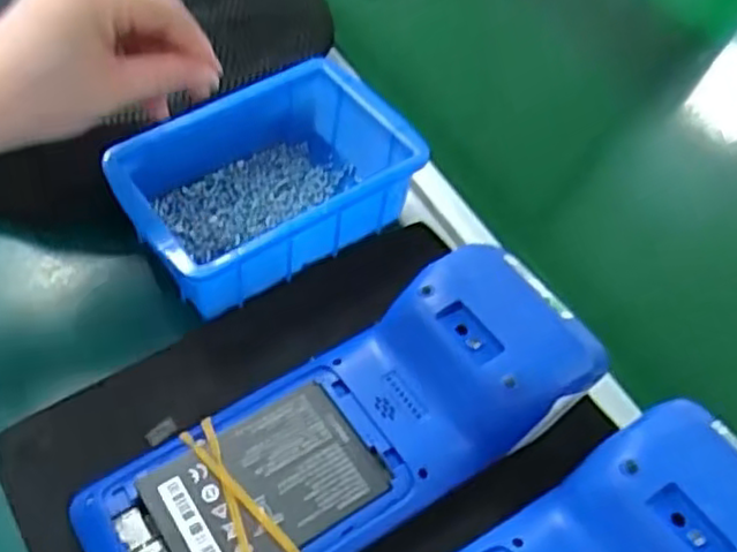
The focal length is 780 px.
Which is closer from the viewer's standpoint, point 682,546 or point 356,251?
point 682,546

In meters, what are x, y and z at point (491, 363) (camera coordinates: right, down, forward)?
(0.049, 0.036, 0.330)

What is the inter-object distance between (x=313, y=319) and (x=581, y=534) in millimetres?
158

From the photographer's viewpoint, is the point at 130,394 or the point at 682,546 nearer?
the point at 682,546

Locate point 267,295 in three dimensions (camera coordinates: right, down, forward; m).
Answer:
(-0.054, 0.010, 0.405)

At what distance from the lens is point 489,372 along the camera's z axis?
32.9 cm

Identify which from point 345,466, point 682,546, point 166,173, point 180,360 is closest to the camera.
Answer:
point 682,546

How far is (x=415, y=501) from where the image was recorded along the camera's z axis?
1.075 ft

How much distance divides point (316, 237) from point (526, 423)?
13.4 centimetres

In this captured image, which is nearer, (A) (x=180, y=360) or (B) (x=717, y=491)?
(B) (x=717, y=491)

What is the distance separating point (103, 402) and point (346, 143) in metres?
0.207

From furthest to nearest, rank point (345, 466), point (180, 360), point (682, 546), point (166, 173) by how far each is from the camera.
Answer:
point (166, 173) > point (180, 360) > point (345, 466) > point (682, 546)

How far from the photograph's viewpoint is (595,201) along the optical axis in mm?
917

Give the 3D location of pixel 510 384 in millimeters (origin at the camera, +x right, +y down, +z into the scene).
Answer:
(55, 44, 325)

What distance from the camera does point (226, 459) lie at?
1.062 feet

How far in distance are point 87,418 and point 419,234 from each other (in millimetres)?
197

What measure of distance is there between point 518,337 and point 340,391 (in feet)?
0.260

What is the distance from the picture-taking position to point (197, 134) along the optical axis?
0.415 meters

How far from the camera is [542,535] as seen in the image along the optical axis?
32.0cm

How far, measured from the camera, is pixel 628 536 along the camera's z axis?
307 millimetres

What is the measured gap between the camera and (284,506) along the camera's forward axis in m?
0.315

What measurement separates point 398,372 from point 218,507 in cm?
9.8

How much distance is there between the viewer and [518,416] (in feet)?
1.098
